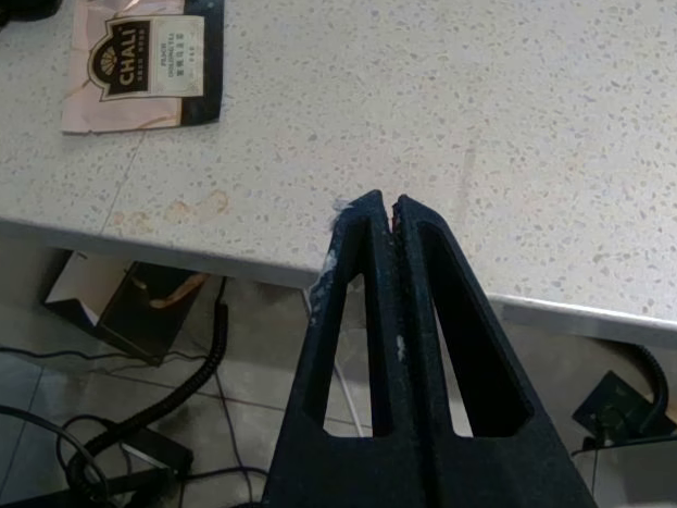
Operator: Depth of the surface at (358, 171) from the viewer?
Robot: 377 mm from the camera.
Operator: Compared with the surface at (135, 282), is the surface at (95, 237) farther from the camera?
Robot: no
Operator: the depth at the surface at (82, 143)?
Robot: Somewhere near 401 mm.
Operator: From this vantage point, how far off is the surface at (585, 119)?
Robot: Estimated at 375 mm.
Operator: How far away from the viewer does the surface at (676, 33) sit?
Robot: I'd estimate 389 mm.
